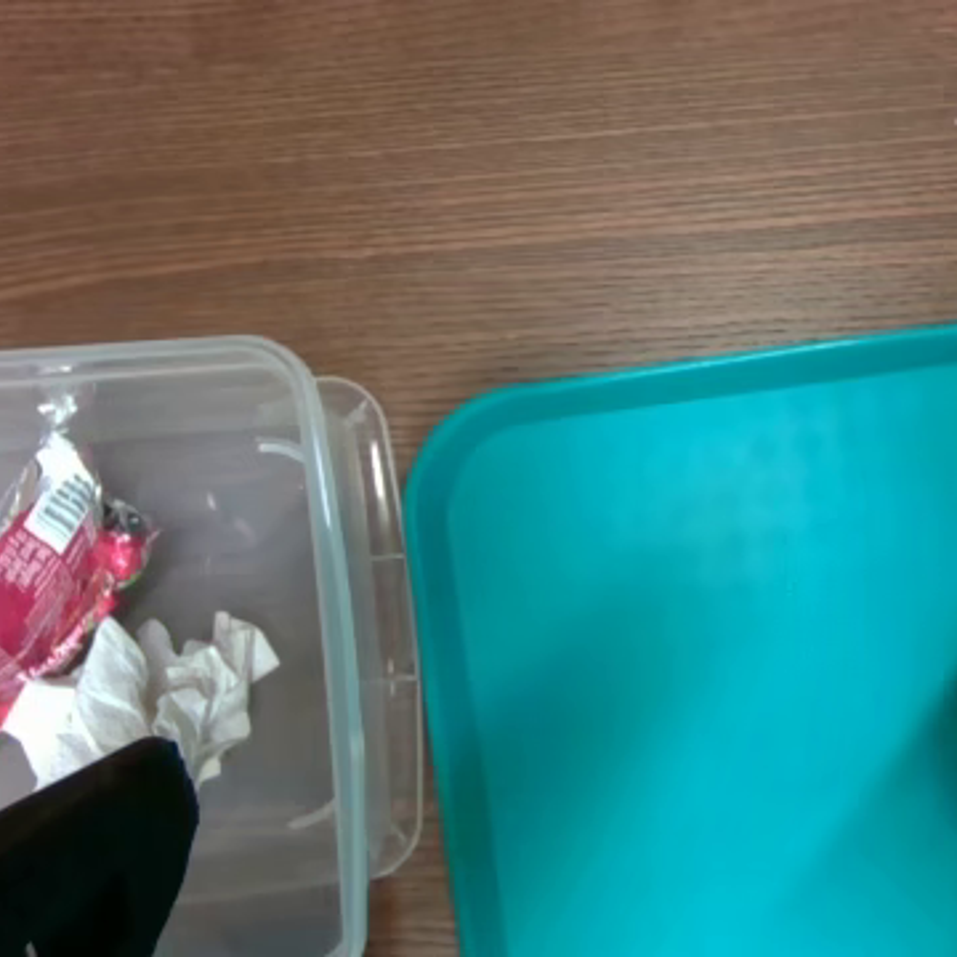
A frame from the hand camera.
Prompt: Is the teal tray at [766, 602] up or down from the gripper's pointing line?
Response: For pointing at the teal tray at [766, 602], the required vertical shift in the end effector's frame is down.

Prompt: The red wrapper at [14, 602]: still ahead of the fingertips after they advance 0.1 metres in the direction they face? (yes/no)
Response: Yes.

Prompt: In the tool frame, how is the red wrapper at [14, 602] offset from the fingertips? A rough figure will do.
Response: You'd move 20 centimetres left, 10 centimetres down and 18 centimetres forward.

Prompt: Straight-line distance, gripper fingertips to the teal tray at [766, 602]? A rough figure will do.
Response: Close to 25 centimetres.

